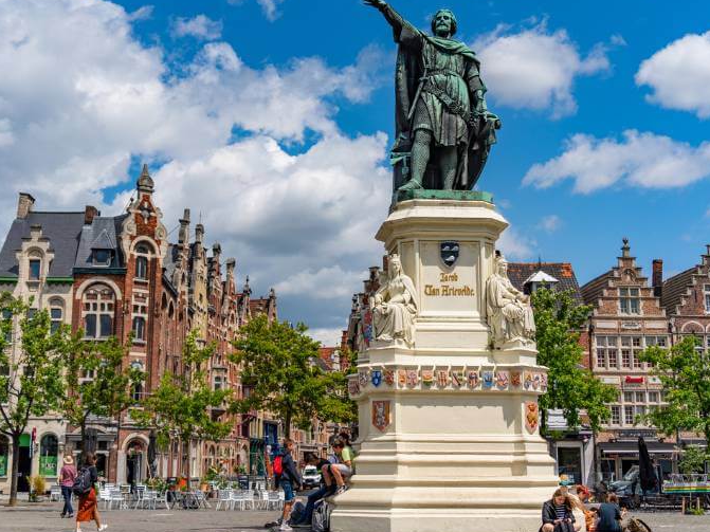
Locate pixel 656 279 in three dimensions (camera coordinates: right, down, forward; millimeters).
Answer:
(20687, 939, 65921)

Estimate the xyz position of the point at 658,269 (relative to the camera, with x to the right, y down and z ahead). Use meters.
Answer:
(20.87, 0.21, 66.04)

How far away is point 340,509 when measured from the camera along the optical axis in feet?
52.0

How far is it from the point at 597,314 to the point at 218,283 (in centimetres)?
3069

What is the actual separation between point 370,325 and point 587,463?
4477cm

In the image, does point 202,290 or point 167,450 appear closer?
point 167,450

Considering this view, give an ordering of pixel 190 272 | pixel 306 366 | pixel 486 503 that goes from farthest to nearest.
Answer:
pixel 190 272 → pixel 306 366 → pixel 486 503

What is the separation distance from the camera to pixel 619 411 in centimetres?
5922

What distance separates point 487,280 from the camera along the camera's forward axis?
17.3m

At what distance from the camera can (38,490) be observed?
45.7 meters

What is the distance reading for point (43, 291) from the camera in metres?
58.2

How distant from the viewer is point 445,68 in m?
18.9

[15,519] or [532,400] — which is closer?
[532,400]

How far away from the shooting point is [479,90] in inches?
750

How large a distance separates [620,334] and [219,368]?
29.6 m

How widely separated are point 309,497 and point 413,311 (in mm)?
4167

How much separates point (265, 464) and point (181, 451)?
16135mm

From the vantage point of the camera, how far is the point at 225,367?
74.5m

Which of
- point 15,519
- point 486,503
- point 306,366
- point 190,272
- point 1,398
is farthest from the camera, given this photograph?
point 190,272

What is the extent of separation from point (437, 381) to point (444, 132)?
5033 millimetres

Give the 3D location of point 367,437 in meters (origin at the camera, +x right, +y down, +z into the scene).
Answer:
(0.22, 2.98, 16.63)

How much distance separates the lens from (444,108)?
18548 mm

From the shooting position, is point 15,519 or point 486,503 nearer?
point 486,503
